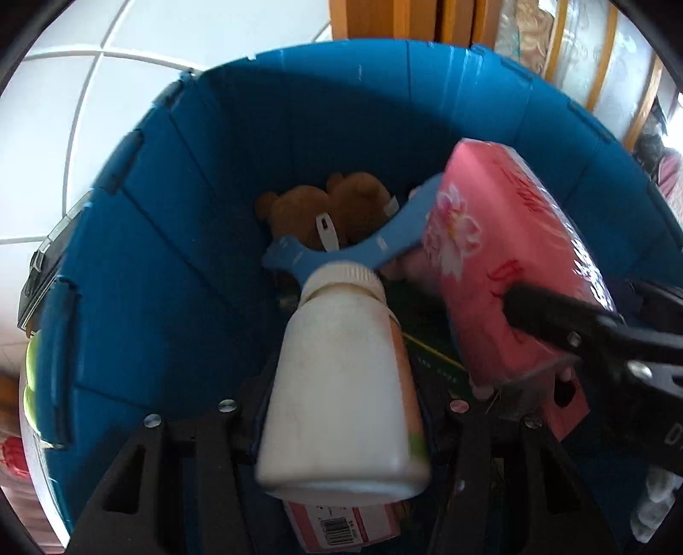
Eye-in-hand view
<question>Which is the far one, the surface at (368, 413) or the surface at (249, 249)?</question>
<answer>The surface at (249, 249).</answer>
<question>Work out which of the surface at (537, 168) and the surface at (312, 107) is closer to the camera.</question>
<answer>The surface at (537, 168).</answer>
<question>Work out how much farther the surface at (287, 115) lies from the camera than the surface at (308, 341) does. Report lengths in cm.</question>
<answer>18.6 cm.</answer>
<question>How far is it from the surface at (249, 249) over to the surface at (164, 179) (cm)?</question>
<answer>15.9 cm.</answer>
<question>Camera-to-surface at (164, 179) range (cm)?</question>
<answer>13.8 cm.</answer>
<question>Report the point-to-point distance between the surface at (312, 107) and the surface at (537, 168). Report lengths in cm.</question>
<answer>28.7 cm.</answer>
